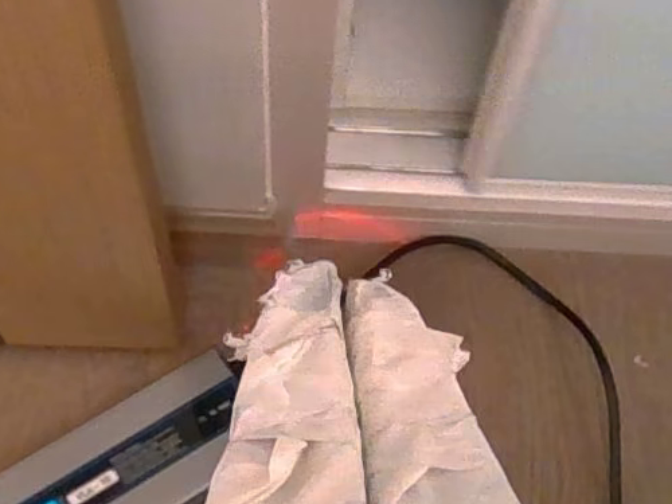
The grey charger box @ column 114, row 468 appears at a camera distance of 67.2cm.
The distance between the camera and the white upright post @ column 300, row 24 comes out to 61.8cm.
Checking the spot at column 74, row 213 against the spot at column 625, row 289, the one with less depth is the spot at column 74, row 213.
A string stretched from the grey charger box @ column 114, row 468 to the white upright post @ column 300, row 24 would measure 36.5cm.
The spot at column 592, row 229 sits 84.1cm from the camera.
